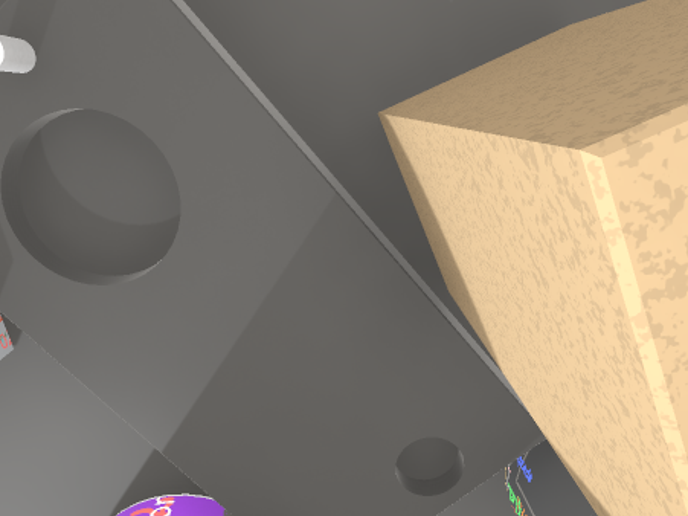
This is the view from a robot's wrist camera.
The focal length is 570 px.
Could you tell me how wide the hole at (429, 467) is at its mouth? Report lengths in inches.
0.8
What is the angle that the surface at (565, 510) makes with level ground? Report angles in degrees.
90
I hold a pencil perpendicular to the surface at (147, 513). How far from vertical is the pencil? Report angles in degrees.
90
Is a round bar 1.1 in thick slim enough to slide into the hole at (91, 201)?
yes
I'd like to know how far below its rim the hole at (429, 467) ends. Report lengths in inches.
0.3
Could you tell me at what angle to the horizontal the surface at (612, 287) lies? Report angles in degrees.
90
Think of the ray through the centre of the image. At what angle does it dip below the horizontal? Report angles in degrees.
75
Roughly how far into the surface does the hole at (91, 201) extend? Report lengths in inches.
0.4
